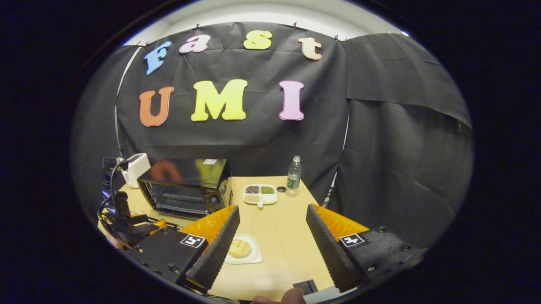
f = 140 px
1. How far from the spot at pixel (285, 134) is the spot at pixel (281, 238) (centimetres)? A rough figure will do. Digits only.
66
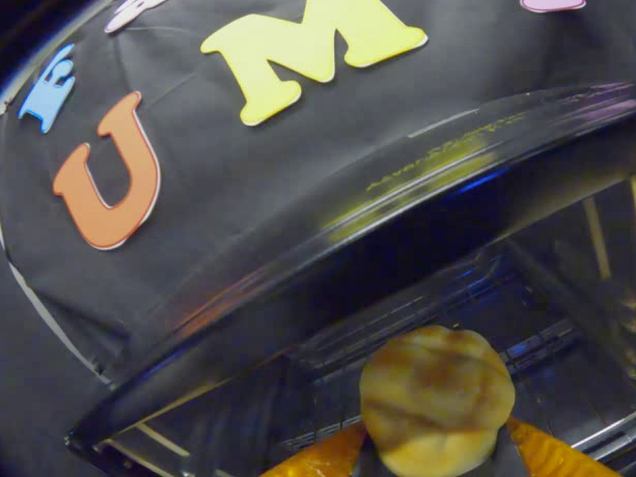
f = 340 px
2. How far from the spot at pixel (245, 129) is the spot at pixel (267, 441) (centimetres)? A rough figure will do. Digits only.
50
